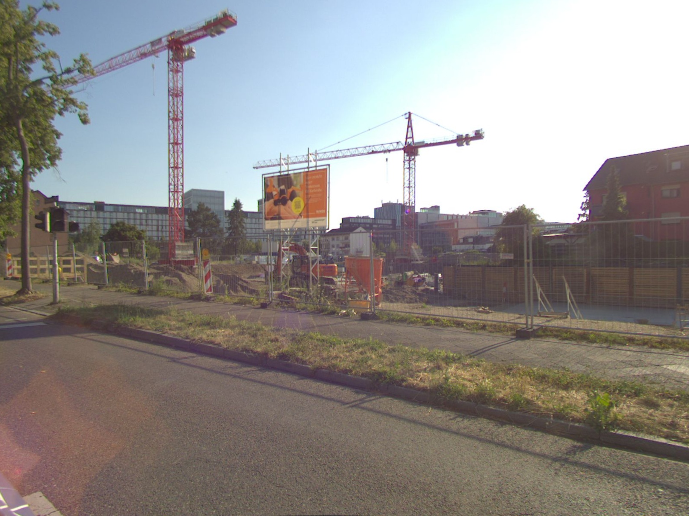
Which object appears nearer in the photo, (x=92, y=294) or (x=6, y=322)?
(x=6, y=322)

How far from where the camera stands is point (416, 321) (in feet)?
30.7

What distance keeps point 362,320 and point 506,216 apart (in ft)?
125

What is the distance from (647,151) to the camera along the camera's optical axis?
54.0 m

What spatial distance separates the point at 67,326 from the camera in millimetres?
9977

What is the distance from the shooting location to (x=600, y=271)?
3741cm

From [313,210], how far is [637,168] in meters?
51.9

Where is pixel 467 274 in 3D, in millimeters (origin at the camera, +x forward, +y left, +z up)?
(44237, -12464, -1661)

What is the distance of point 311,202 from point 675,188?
4857 centimetres

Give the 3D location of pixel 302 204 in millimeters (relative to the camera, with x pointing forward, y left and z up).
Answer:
(14776, 1467, 1813)

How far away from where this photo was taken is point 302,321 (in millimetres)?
9417

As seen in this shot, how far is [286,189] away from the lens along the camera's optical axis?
1524 cm

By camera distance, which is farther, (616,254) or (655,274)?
(616,254)

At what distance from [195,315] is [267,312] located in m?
1.78

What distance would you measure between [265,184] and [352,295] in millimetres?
5738

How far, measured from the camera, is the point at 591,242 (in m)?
43.0

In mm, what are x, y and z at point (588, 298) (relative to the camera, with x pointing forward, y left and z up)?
(37927, -20955, -3383)

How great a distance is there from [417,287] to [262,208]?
32.3 meters

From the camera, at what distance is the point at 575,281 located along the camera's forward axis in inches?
1518

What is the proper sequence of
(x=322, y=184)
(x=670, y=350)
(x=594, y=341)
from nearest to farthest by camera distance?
(x=670, y=350) < (x=594, y=341) < (x=322, y=184)

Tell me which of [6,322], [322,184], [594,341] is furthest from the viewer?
[322,184]

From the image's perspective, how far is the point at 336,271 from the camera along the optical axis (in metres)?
43.8

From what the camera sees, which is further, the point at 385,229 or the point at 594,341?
the point at 385,229
